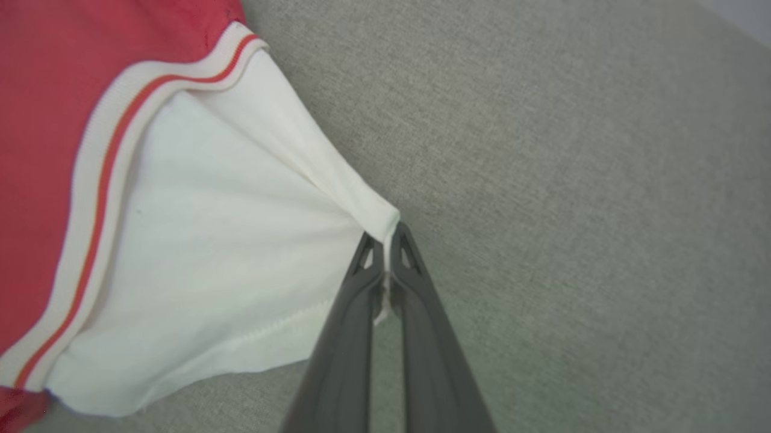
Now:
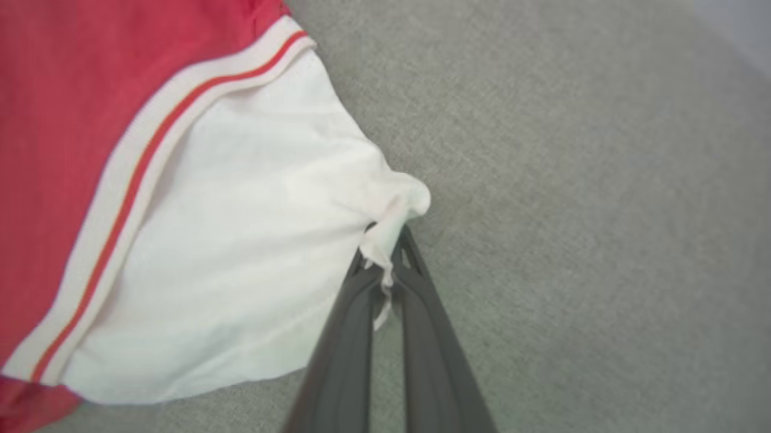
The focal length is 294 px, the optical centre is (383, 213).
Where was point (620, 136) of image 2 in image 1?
[565, 86]
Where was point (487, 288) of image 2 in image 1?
[438, 249]
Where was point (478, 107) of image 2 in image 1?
[413, 72]
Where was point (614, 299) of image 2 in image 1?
[574, 249]
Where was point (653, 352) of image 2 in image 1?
[625, 301]
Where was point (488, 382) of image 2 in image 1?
hidden
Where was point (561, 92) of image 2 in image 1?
[498, 50]
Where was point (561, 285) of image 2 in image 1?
[516, 240]
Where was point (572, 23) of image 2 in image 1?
out of view
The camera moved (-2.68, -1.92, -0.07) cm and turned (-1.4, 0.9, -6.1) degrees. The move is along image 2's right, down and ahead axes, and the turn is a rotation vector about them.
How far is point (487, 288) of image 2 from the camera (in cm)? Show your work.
Match in image 1: (438, 249)
Lens distortion: small
With the camera's turn undone = (438, 249) rotated by (1.4, -0.9, 6.1) degrees = (429, 247)
Disparity in x = 429 - 487 = -58 px
Pixels from centre = 429 - 383 = 46 px
Depth = (focal length · move right - pixels from centre · move ahead) / disparity = (294 · (-2.68) - 46 · (-0.07)) / (-58) = (-787.92 - (-3.22)) / (-58) = -784.7 / (-58) = 13.5 cm
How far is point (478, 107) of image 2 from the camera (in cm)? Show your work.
Match in image 1: (413, 72)
Lens distortion: small
With the camera's turn undone = (413, 72) rotated by (1.4, -0.9, 6.1) degrees = (424, 67)
Disparity in x = 424 - 478 = -54 px
Pixels from centre = 424 - 383 = 41 px
Depth = (focal length · move right - pixels from centre · move ahead) / disparity = (294 · (-2.68) - 41 · (-0.07)) / (-54) = (-787.92 - (-2.87)) / (-54) = -785.05 / (-54) = 14.5 cm
